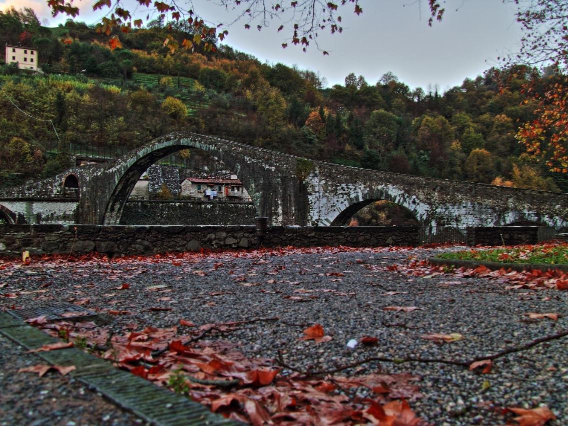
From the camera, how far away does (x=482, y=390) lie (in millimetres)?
1909

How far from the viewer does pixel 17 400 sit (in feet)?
5.23

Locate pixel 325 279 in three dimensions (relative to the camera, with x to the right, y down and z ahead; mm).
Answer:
(479, 772, 5200)

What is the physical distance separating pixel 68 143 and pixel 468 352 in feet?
164

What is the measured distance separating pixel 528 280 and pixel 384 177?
1221cm

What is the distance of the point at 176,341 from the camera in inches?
99.3

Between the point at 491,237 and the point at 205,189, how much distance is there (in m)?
35.2

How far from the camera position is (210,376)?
199 centimetres

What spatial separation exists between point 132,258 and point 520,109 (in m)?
73.8

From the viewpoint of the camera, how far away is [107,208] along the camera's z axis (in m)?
29.8

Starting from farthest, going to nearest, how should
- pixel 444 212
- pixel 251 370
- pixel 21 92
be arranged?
1. pixel 21 92
2. pixel 444 212
3. pixel 251 370

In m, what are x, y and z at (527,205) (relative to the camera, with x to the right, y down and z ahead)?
(8.18, -0.25, 14.95)

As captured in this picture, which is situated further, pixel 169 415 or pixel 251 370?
pixel 251 370

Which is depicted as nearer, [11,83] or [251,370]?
[251,370]

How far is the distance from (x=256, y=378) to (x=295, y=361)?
405 mm

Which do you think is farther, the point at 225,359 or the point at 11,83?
the point at 11,83

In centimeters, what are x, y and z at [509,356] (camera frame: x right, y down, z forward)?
(115, 73, 227)

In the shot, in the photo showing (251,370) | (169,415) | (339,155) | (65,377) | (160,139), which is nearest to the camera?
(169,415)

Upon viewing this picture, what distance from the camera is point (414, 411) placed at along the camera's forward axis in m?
1.74

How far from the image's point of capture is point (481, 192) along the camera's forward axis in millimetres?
15629

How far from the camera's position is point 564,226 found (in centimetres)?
1421

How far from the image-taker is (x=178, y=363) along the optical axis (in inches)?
85.5

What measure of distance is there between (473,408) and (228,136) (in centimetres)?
6458
